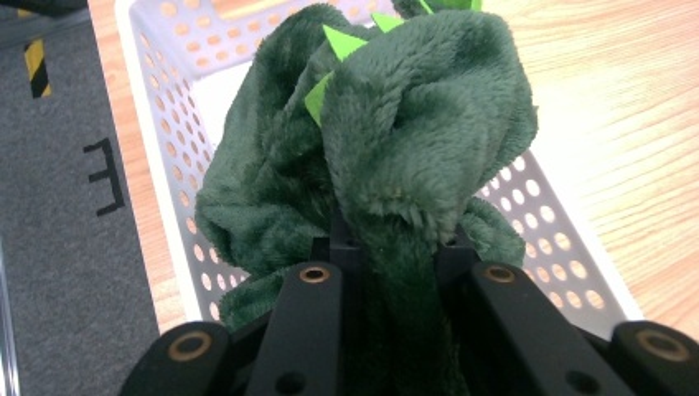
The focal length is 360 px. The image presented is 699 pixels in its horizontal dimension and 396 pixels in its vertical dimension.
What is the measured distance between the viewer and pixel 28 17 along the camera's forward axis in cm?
100.0

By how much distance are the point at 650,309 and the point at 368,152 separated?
0.24m

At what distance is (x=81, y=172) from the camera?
88.9 cm

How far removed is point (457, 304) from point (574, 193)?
0.20 metres

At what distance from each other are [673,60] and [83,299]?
41.99 inches

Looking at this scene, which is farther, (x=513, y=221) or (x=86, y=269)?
(x=86, y=269)

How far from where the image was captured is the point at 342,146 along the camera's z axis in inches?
3.17

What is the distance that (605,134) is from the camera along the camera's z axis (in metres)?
0.24

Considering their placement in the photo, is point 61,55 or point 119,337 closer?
point 119,337

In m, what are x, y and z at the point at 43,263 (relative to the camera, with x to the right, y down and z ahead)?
(-0.723, 0.153, 0.838)

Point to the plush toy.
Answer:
(396,139)

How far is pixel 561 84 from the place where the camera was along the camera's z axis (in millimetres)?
254

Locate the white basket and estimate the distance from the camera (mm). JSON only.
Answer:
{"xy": [155, 139], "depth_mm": 169}

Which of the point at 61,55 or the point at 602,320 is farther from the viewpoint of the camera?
the point at 61,55

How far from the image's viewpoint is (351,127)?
0.258 ft

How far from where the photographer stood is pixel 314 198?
10.9 centimetres

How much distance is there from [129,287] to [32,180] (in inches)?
15.24

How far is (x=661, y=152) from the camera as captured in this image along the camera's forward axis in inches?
9.43

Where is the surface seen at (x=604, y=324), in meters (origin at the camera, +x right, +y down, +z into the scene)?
(0.113, 0.056, 0.158)
